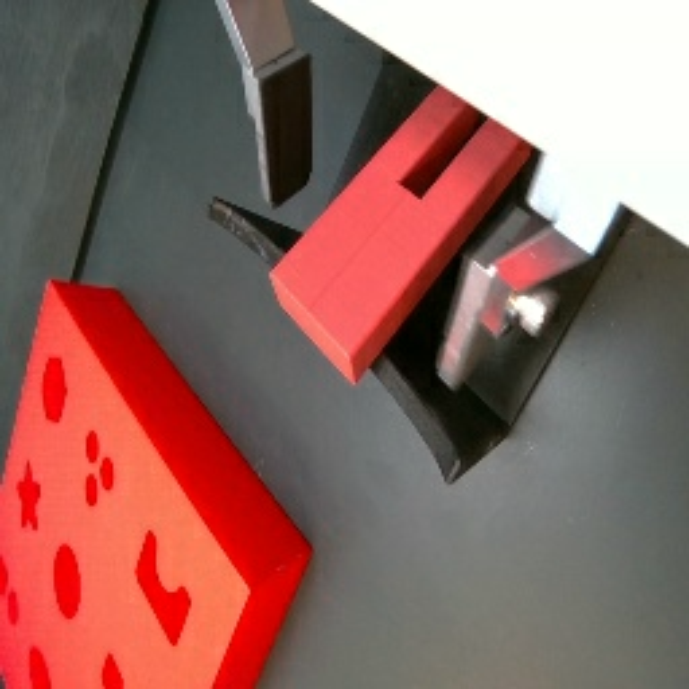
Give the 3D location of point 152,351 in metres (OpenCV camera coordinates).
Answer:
(-0.129, 0.002, 0.294)

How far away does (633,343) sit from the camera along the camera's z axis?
153 mm

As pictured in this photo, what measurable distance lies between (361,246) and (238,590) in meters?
0.130

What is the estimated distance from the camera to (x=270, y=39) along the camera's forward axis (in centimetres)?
14.0

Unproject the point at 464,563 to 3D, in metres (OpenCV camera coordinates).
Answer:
(0.056, 0.072, 0.185)

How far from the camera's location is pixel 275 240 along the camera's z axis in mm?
172

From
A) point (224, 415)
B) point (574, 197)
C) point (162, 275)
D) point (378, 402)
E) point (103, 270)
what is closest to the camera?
point (574, 197)

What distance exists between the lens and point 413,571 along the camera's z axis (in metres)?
0.198

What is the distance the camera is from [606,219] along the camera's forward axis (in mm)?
83

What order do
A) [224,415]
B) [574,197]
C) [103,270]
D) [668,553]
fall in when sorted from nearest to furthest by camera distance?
1. [574,197]
2. [668,553]
3. [224,415]
4. [103,270]

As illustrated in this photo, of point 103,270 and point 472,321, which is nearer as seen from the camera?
point 472,321

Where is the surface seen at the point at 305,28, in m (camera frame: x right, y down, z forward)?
(-0.017, -0.135, 0.236)

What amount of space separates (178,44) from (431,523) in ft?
0.954

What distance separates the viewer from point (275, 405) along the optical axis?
9.61 inches

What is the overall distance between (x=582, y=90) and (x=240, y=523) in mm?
199

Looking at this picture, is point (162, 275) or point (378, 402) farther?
point (162, 275)

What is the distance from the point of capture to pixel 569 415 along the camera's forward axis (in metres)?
0.164

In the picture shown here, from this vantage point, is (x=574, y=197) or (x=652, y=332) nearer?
(x=574, y=197)

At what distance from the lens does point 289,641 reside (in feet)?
0.777

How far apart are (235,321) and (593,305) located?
0.191 metres

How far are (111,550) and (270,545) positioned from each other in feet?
0.341

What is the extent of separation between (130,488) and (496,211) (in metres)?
0.217

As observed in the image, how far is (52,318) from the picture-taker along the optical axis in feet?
0.948
